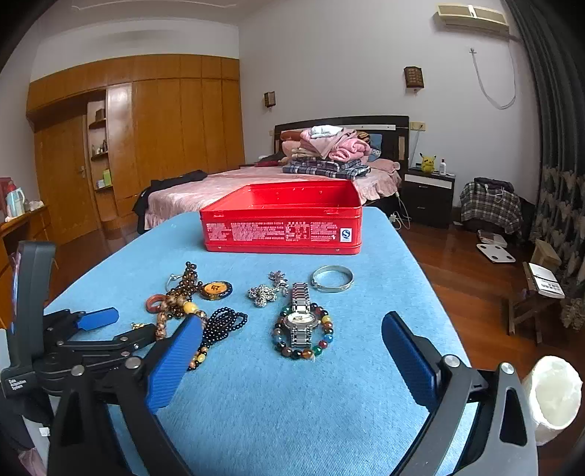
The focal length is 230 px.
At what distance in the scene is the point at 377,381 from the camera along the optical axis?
4.97 inches

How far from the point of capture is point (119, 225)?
97.24 inches

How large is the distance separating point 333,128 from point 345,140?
13.5cm

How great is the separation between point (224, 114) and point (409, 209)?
124.80 inches

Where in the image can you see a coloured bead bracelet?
[303, 353]

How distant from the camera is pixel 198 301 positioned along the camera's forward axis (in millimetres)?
229

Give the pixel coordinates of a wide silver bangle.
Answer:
(333, 279)

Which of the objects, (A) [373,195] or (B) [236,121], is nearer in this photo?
(A) [373,195]

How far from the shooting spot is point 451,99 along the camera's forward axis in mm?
1507

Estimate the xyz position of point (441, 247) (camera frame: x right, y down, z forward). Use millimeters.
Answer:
(1079, 54, 1401)

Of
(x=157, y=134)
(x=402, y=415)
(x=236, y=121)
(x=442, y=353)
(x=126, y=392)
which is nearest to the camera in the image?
(x=126, y=392)

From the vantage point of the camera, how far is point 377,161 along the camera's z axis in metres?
2.05

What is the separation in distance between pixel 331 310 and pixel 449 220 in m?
1.96

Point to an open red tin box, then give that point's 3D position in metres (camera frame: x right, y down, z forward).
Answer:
(283, 229), at (-0.013, -0.012, 0.309)

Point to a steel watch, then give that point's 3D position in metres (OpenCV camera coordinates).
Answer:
(301, 319), at (0.008, 0.069, 0.185)

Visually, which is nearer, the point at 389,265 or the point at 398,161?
the point at 389,265

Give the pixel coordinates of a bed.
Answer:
[253,179]

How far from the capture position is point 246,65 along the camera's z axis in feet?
10.05

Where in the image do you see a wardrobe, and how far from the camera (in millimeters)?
(162, 138), 2646 millimeters

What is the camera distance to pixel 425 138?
6.150ft

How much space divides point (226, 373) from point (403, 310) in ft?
0.54

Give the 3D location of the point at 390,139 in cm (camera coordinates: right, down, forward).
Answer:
(101.8, -103.9, 207.2)

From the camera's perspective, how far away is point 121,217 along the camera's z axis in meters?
2.47
